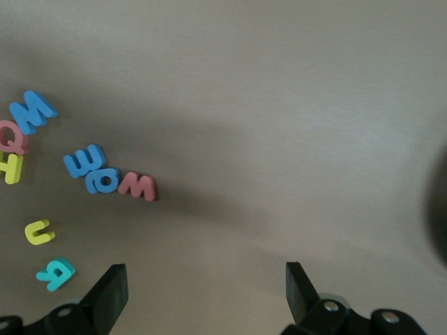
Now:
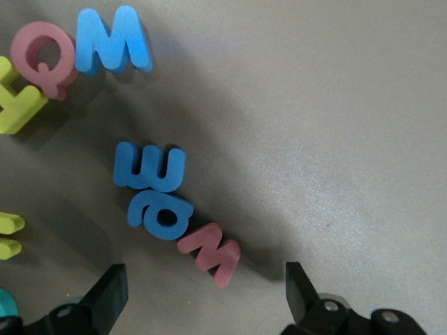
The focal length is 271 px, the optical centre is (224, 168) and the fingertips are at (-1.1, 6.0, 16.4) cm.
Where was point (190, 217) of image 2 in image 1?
[116, 174]
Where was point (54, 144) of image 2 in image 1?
[38, 176]
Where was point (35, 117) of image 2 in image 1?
[23, 167]
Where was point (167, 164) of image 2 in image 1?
[90, 155]
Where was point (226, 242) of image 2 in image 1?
[140, 177]
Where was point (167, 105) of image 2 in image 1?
[75, 126]
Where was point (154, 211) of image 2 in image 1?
[98, 181]
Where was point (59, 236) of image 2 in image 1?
[67, 218]
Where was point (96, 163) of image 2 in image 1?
[61, 174]
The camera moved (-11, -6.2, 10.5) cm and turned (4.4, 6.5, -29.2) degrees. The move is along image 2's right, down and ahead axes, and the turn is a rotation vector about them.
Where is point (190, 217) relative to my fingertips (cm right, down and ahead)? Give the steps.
Match in image 1: (116, 174)
Lens distortion: small
With the camera's turn undone = (116, 174) rotated by (-4.4, -6.5, 29.2) degrees = (87, 131)
Parallax in x = 87 - 190 = -103 px
Pixels from centre = 87 - 224 = -137 px
Depth = (focal length * move right - pixels from centre * move ahead) / parallax = (271 * (-11) - (-137) * 10.5) / (-103) = (-2981 - (-1438.5)) / (-103) = -1542.5 / (-103) = 15.0 cm
Right of the camera = (x - centre x) * depth / focal length = (190 - 224) * 15.0 / 271 = -1.9 cm
Down from the camera = (y - centre y) * depth / focal length = (217 - 168) * 15.0 / 271 = 2.7 cm
From the fingertips = (right, down, depth) - fingertips = (-1.9, 2.7, 15.0) - (-1.1, 6.0, 16.4) = (-0.8, -3.3, -1.4) cm
Would the fingertips close on that exact spot? no
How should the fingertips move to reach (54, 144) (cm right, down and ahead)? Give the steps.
Match in image 1: (38, 176)
Lens distortion: small
With the camera's turn undone = (38, 176) rotated by (-4.4, -6.5, 29.2) degrees = (9, 90)
Parallax in y = 90 - 144 = -54 px
Pixels from centre = 90 - 168 = -78 px
Depth = (focal length * move down - pixels from centre * move ahead) / parallax = (271 * (-6.2) - (-78) * 10.5) / (-54) = (-1680.2 - (-819)) / (-54) = -861.2 / (-54) = 15.9 cm
Right of the camera ~ -10.1 cm
Down from the camera ~ -1.5 cm
From the fingertips = (right, down, depth) - fingertips = (-10.1, -1.5, 15.9) - (-1.1, 6.0, 16.4) = (-9.0, -7.5, -0.5) cm
Would the fingertips close on that exact spot? no
